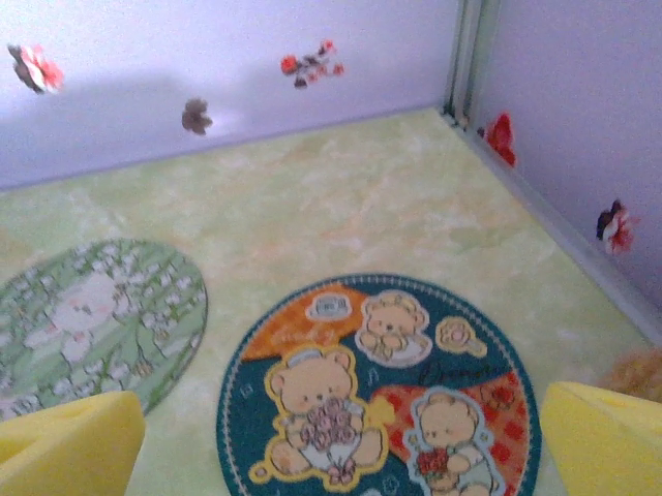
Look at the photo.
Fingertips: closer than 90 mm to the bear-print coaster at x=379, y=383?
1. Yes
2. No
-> 2
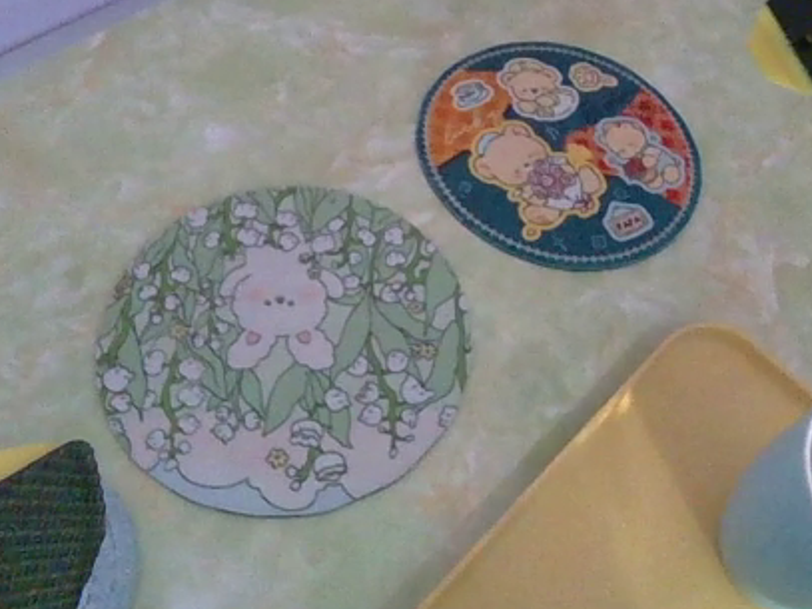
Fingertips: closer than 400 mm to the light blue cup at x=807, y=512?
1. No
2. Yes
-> 2
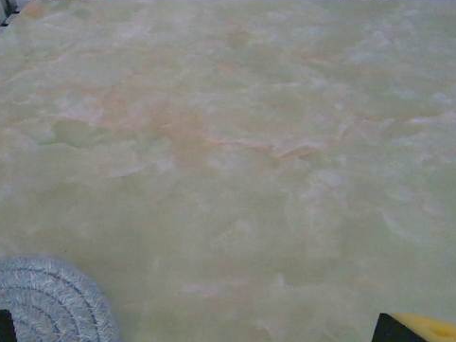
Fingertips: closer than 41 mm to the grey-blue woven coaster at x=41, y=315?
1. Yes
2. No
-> 2
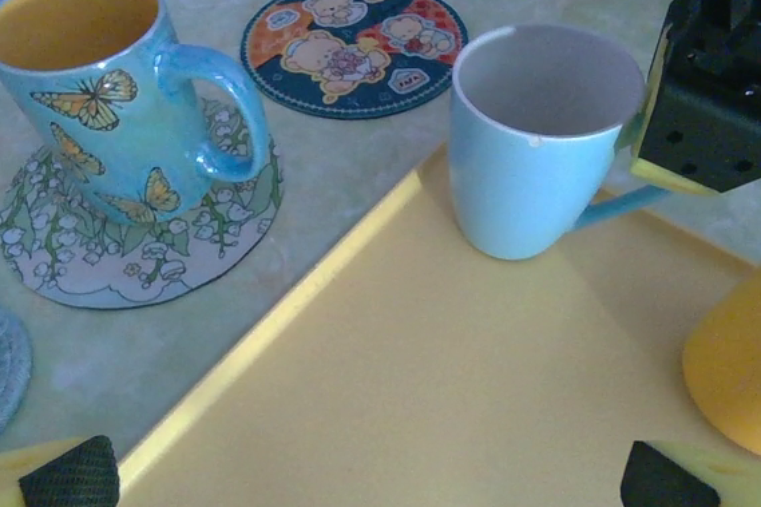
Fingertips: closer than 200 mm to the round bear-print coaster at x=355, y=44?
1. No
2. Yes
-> 1
